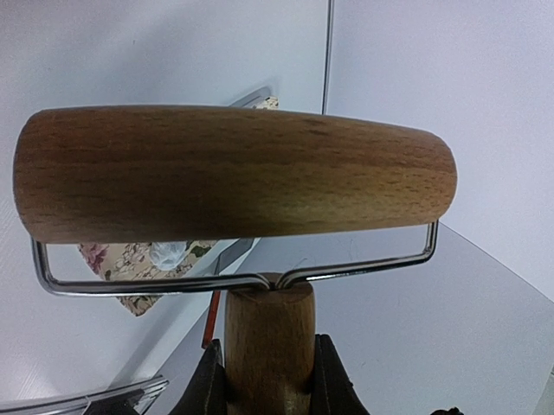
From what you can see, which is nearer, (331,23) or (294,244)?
(331,23)

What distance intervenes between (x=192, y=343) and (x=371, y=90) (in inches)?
27.15

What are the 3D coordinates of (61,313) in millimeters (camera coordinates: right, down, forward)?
(-215, 115, 239)

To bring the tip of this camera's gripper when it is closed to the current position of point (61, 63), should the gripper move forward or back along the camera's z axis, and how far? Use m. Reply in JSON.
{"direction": "forward", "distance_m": 0.042}

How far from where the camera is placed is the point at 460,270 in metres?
0.652

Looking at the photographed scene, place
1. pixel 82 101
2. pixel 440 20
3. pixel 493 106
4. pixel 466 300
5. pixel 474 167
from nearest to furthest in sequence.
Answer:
1. pixel 82 101
2. pixel 440 20
3. pixel 493 106
4. pixel 474 167
5. pixel 466 300

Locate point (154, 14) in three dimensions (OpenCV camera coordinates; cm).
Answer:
(-8.3, -13.5, 17.1)

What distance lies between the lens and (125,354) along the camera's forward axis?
41.2 cm

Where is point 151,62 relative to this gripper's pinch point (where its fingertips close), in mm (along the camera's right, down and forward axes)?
(-91, -159, 103)

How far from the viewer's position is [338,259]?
696 mm

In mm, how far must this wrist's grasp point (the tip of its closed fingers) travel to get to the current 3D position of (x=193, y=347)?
643

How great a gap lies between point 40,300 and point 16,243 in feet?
0.250

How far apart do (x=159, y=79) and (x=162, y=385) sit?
700 millimetres

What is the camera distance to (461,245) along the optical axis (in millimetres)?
678

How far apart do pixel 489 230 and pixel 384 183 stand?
2.462 feet

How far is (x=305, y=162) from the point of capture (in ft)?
0.184

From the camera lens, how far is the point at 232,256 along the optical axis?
0.597 m

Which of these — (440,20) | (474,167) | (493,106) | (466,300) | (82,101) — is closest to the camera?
(82,101)

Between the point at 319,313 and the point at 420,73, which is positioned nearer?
the point at 420,73

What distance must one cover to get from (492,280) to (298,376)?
33.22 inches

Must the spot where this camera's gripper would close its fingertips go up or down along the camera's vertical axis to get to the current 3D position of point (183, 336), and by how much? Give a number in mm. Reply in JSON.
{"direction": "down", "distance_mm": 261}

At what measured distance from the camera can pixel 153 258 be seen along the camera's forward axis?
30.7cm

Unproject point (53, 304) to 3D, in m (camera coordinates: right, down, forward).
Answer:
(-0.212, 0.100, 0.223)

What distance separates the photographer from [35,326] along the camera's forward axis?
0.692ft

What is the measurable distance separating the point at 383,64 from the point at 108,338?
62.5cm

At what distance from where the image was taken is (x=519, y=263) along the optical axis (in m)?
0.581

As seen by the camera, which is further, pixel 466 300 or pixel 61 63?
pixel 466 300
